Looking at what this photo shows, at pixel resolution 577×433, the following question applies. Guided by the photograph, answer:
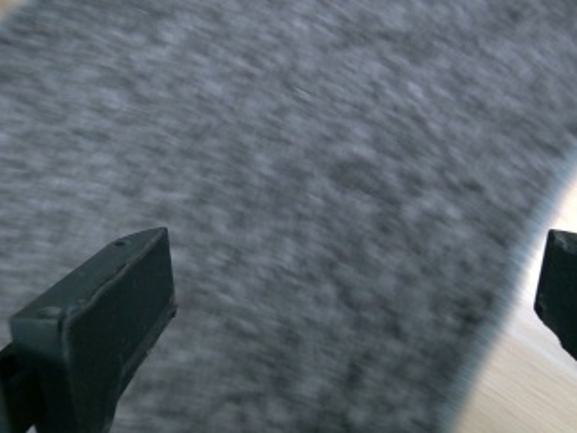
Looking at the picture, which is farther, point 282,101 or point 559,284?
point 282,101

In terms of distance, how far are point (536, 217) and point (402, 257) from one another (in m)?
0.06

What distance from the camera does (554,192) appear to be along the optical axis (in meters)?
0.15

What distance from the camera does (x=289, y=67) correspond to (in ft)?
0.61

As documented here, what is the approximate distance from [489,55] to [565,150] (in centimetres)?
5.9

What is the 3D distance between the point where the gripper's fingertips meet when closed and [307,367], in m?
0.05

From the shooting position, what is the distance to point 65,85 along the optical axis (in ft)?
0.64

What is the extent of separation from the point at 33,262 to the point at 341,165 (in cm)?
12.5

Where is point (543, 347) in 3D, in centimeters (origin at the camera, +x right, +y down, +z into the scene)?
(8.5, 4.4, 12.4)

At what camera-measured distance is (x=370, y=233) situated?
0.15 metres

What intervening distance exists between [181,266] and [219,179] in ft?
0.13

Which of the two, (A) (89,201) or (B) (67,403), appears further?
(A) (89,201)

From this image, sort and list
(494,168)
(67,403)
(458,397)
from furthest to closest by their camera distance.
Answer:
(494,168), (458,397), (67,403)

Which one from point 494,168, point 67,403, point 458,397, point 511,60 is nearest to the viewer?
point 67,403

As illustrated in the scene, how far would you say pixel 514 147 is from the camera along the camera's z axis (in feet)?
0.52

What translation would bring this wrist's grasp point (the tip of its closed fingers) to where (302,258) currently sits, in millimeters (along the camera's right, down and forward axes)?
(-12, 7, 34)

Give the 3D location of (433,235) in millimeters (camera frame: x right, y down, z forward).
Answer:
(55, 7, 144)

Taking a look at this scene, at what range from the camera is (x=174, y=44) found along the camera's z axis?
200 mm

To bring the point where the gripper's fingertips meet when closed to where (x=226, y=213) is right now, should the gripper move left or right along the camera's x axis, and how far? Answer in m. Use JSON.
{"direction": "left", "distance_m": 0.042}

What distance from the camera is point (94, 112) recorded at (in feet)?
0.61

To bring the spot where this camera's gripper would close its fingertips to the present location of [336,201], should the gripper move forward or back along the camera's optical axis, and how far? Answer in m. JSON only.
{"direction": "forward", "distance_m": 0.043}

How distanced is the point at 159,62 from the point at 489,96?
0.514ft

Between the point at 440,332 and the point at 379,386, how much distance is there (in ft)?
0.09

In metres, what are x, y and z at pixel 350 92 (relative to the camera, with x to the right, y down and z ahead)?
(0.029, -0.056, 0.177)

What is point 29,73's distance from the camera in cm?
20.0

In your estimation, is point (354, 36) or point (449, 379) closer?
point (449, 379)

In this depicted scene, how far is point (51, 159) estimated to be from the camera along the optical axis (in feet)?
0.58
